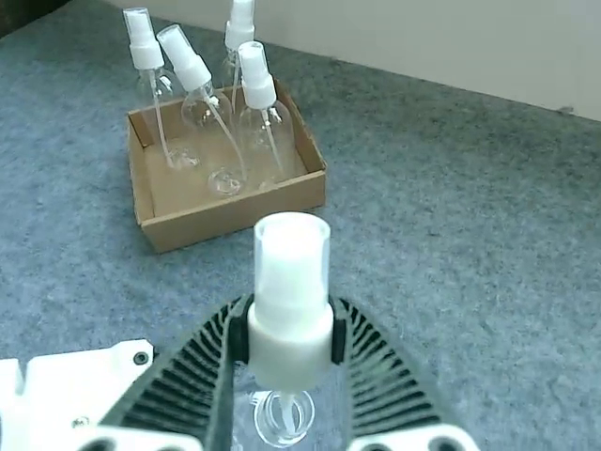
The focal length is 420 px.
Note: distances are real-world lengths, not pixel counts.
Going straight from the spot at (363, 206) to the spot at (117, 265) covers 216mm.
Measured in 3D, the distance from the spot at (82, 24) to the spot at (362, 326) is 705mm.
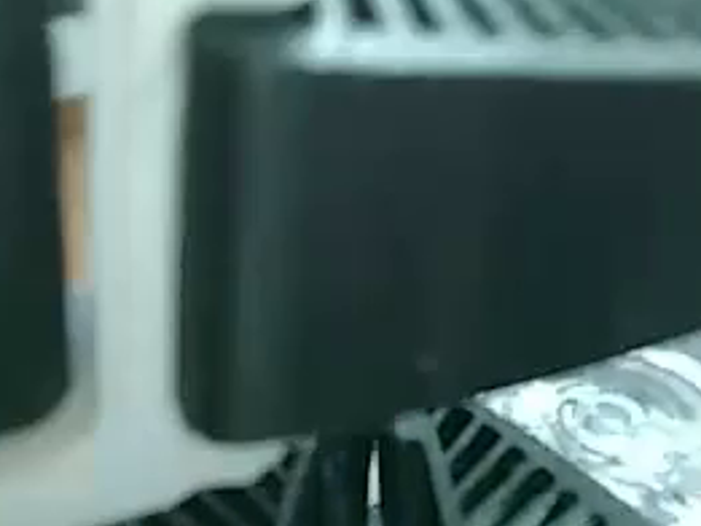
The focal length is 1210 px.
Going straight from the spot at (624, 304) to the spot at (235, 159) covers 20mm.
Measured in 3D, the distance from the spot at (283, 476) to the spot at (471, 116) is 65mm.
